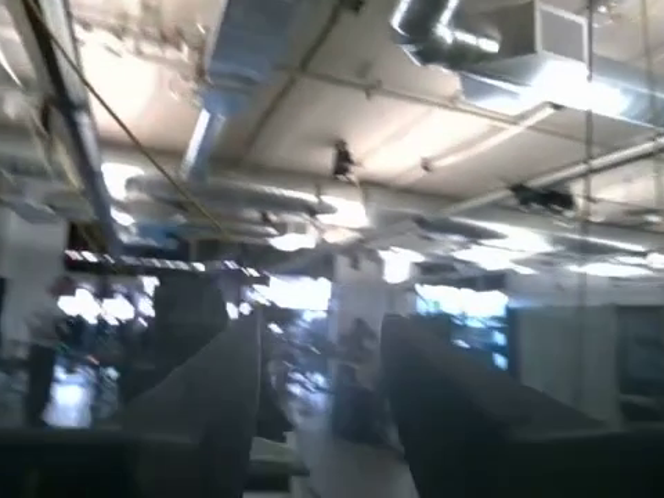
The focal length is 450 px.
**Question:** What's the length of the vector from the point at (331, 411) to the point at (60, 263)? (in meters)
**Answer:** 3.29 metres

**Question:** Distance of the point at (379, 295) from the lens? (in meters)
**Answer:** 5.08 metres

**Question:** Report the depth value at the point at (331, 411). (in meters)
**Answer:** 4.84 metres

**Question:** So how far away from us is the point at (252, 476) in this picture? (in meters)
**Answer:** 0.97 metres

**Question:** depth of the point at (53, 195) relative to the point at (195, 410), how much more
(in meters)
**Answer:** 4.44 metres

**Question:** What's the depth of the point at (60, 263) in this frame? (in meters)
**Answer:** 4.41 metres

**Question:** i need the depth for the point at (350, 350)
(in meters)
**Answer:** 4.96 metres

